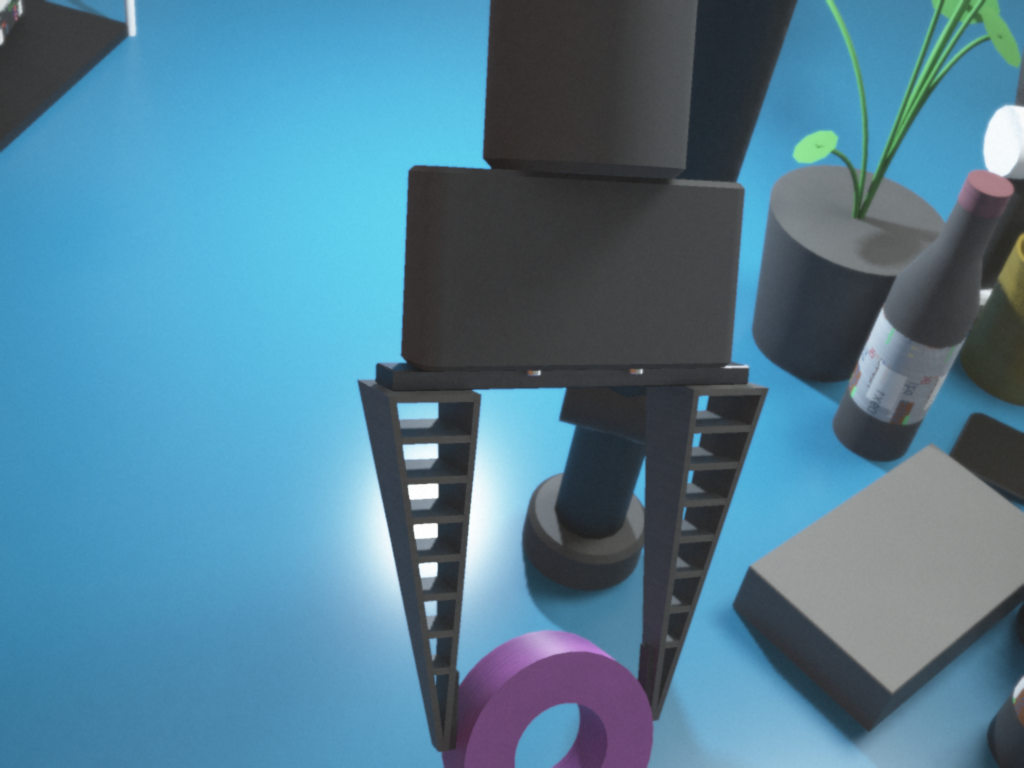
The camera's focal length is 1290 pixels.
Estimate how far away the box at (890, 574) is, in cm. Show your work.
Physical span ≈ 11.9 cm
Edges: (835, 509), (959, 655)
Span in the image = √((959 - 835)² + (655 - 509)²) = 192 px
Distance = focal length · physical span / span in the image = 1290 · 11.9 / 192 = 80.0 cm
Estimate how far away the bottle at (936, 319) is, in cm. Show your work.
Physical span ≈ 5.8 cm
Edges: (888, 295), (966, 334)
Span in the image = √((966 - 888)² + (334 - 295)²) = 87 px
Distance = focal length · physical span / span in the image = 1290 · 5.8 / 87 = 86.0 cm
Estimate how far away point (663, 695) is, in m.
0.418
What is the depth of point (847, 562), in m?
0.829
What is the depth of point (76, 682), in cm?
73.1
